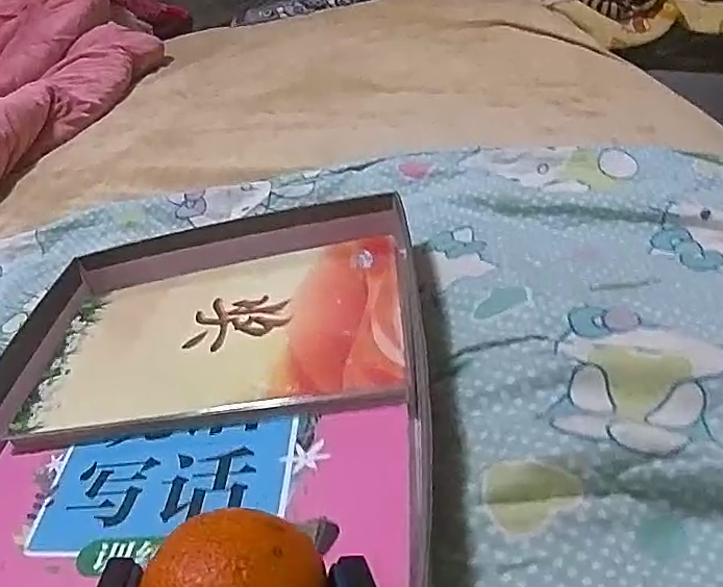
<question>Please tell me the depth of the spot at pixel (553, 171) as seen from the camera. In cm, please.</question>
<answer>43.5 cm</answer>
<question>Along the viewing direction, how far away is the spot at pixel (603, 553)? In cm, please.</question>
<answer>19.2 cm</answer>
<question>Distance of the spot at pixel (624, 481) from the lens? In cm, please.</question>
<answer>20.8 cm</answer>
<question>Say whether the spot at pixel (296, 450) is located less than 20 cm from the camera that shot this.</question>
<answer>No</answer>
